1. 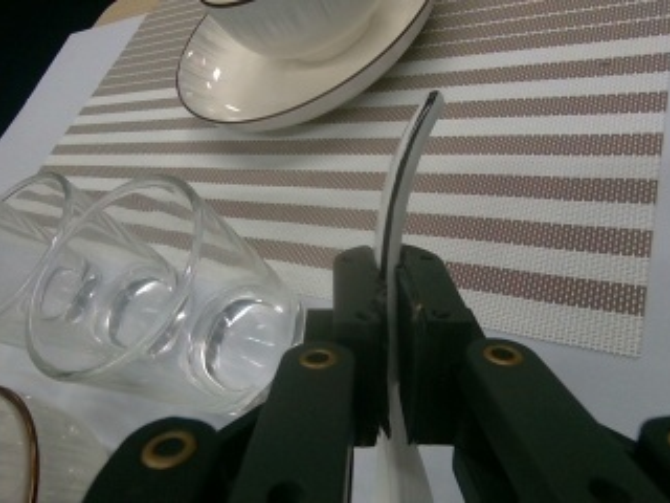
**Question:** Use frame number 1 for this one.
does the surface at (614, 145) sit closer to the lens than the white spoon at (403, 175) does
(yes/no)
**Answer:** no

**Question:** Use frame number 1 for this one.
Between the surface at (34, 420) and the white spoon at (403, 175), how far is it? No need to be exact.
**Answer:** 154 millimeters

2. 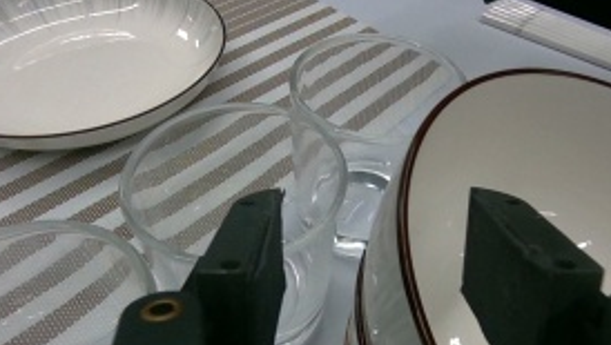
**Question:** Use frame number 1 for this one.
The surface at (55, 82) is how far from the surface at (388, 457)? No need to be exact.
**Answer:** 555 millimeters

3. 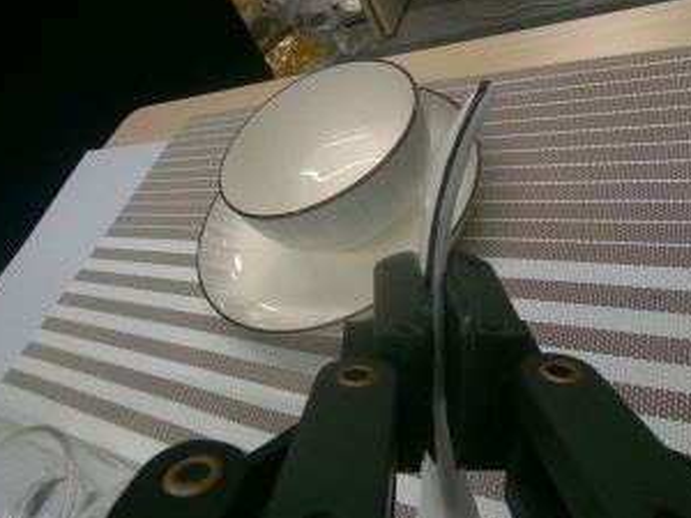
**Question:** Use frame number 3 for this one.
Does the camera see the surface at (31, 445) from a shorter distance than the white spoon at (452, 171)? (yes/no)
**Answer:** no

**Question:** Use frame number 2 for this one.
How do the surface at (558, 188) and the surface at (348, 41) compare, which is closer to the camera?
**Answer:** the surface at (558, 188)

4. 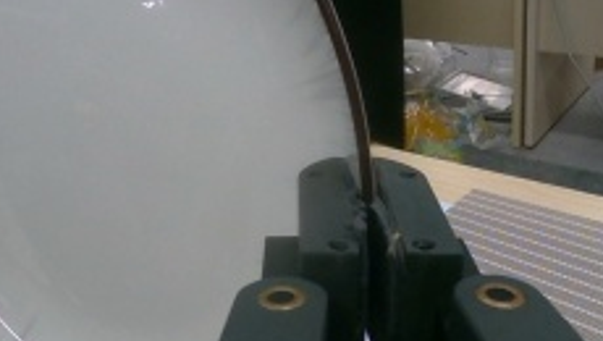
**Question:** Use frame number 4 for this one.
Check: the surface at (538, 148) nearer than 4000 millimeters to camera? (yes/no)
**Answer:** yes

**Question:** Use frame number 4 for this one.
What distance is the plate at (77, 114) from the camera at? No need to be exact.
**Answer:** 168 millimeters

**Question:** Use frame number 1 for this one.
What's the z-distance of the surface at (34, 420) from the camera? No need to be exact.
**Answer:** 161 millimeters

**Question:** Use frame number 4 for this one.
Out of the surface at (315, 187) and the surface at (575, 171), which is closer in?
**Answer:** the surface at (315, 187)

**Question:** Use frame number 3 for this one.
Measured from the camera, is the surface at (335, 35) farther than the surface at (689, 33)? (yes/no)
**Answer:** yes

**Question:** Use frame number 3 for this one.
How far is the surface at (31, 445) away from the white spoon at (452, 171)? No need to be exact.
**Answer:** 228 millimeters

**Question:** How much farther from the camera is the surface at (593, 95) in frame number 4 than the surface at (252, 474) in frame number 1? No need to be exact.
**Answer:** 2009 millimeters

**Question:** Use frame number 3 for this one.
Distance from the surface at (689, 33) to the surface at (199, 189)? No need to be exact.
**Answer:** 375 millimeters

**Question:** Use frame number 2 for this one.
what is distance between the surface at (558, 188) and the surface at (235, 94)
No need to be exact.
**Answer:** 218 millimeters

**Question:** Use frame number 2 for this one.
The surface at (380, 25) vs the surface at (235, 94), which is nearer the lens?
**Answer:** the surface at (235, 94)

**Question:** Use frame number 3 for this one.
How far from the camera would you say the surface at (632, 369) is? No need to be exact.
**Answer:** 194 millimeters

